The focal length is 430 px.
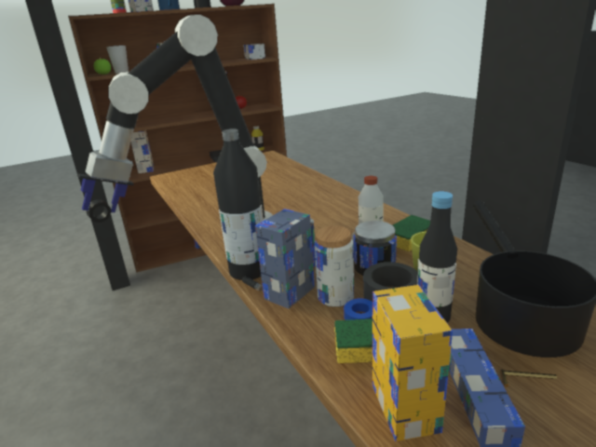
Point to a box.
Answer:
(286, 257)

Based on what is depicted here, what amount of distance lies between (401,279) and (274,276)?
0.251m

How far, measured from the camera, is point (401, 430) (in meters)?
0.541

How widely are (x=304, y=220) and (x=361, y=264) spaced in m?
0.172

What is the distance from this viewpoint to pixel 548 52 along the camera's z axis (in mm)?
1546

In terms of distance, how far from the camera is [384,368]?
55.7 centimetres

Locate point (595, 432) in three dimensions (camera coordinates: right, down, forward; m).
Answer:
(0.373, 0.262, 0.541)

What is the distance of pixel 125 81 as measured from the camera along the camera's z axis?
0.887 m

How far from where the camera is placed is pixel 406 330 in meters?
0.491

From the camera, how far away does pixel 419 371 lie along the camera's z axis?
50.3cm

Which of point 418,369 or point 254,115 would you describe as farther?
point 254,115

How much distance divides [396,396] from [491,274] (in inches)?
14.31

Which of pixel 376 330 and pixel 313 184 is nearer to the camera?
pixel 376 330

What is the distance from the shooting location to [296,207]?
49.78 inches

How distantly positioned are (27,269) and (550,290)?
244.1cm

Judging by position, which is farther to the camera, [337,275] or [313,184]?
[313,184]

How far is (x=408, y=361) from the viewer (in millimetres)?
494

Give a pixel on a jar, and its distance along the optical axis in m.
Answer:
(373, 244), 0.859 m

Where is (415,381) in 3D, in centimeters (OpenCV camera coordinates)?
(13.9, 18.6, 50.9)
